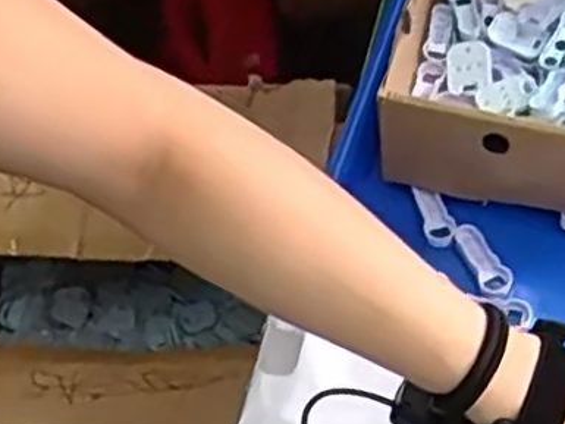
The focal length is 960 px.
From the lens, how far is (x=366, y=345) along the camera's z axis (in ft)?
1.340

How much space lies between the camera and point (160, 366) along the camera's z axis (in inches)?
34.20

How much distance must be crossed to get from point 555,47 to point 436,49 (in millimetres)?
83

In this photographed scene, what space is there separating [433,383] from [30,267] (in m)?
0.786

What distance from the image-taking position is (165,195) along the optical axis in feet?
1.211

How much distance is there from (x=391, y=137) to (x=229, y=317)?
50.7 cm

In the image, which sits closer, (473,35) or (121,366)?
(473,35)

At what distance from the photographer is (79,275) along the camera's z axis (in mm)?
1094

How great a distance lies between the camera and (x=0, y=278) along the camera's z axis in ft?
3.696

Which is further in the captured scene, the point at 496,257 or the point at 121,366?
the point at 121,366

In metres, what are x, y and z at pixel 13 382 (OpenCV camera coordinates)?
(-0.234, 0.151, 0.868)

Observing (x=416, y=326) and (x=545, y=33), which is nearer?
(x=416, y=326)

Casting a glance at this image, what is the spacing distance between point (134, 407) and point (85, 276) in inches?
11.39

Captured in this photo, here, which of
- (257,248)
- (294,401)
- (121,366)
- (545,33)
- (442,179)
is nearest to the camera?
(257,248)

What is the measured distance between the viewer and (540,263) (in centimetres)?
57.6

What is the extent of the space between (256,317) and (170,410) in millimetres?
246

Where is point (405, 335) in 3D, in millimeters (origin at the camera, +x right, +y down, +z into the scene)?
(51, 51, 391)

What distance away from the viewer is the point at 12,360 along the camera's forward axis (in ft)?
2.950

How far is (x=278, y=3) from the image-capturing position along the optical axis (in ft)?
4.315

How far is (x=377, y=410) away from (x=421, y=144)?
167mm

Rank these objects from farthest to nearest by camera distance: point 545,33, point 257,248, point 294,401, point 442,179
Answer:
point 545,33
point 442,179
point 294,401
point 257,248

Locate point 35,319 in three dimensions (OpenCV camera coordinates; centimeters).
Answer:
(-27.6, 12.3, 111.9)

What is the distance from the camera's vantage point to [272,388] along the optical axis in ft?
1.778
